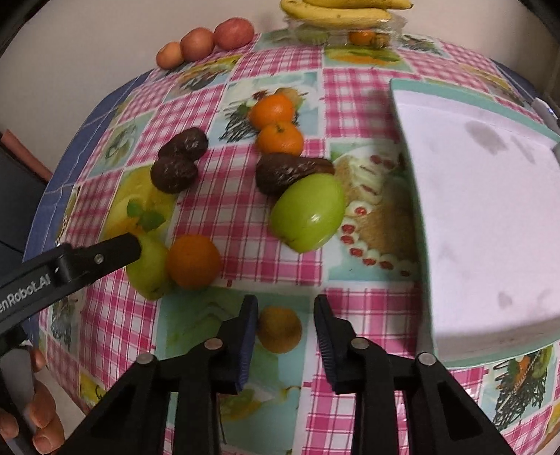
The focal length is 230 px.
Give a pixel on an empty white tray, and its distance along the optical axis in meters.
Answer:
(406, 99), 0.176 meters

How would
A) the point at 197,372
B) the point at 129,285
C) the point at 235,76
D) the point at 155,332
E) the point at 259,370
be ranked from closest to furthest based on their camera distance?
the point at 197,372, the point at 259,370, the point at 155,332, the point at 129,285, the point at 235,76

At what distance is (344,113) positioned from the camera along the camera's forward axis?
195 millimetres

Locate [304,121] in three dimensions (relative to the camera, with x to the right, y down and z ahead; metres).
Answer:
(0.023, -0.101, 0.199)

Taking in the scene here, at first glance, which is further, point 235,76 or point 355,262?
point 235,76

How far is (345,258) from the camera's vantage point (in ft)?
0.461

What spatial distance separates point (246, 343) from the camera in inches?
3.31

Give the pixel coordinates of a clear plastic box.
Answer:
(358, 35)

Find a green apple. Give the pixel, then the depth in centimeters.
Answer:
(308, 212), 12.1 centimeters

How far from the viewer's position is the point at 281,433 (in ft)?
0.325

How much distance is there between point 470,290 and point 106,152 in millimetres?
487

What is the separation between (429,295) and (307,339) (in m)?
0.075

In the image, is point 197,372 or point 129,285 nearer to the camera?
point 197,372

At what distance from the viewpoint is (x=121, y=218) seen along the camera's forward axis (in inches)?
8.08

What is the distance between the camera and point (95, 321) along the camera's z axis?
0.160 m

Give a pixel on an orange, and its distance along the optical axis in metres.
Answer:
(194, 260), 0.132 metres

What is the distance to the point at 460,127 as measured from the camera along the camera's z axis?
0.159 meters

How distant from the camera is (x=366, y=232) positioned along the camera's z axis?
0.144m

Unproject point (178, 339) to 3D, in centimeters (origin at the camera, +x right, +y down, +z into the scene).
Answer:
(-7.5, 8.0, 13.9)

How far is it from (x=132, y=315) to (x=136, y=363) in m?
0.125

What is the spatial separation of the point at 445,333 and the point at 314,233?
4.23 inches
